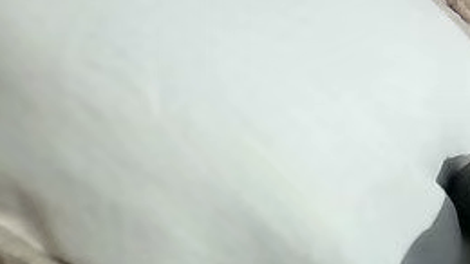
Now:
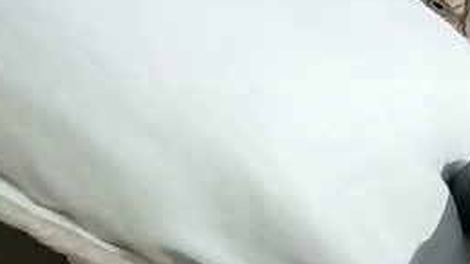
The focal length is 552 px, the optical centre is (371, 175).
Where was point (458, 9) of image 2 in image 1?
out of view
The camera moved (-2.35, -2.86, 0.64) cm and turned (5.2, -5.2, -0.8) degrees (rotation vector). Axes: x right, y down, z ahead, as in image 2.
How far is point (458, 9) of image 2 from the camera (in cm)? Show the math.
Match in image 1: out of view, so can't triangulate
Estimated depth ≈ 127.9 cm
